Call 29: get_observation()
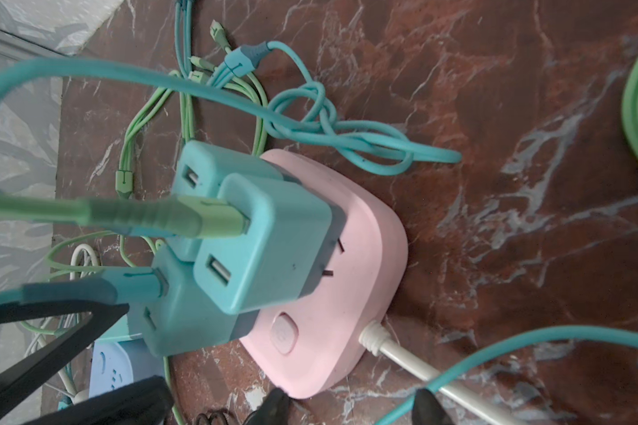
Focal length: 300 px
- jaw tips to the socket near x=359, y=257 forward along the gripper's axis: 43mm
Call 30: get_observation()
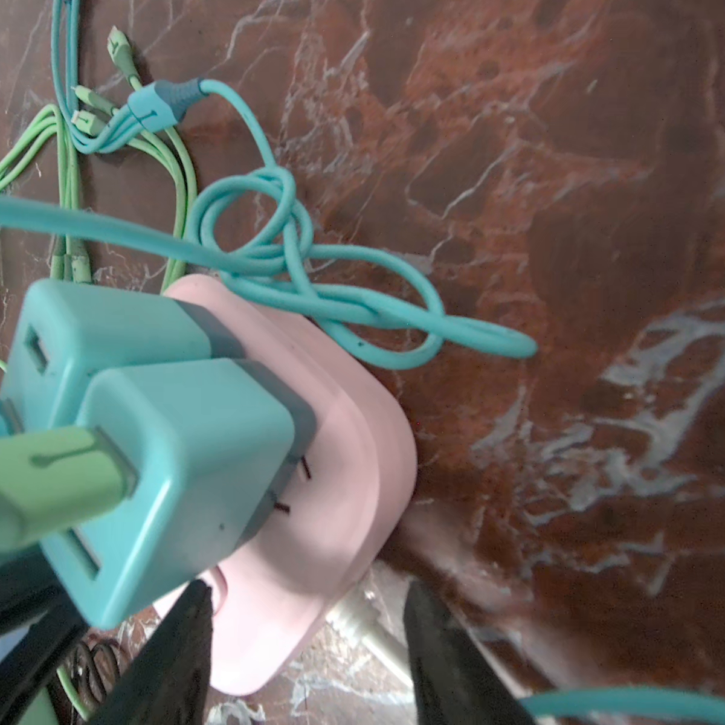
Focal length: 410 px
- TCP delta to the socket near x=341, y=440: right: 10mm, then up: 31mm, then forward: 15mm
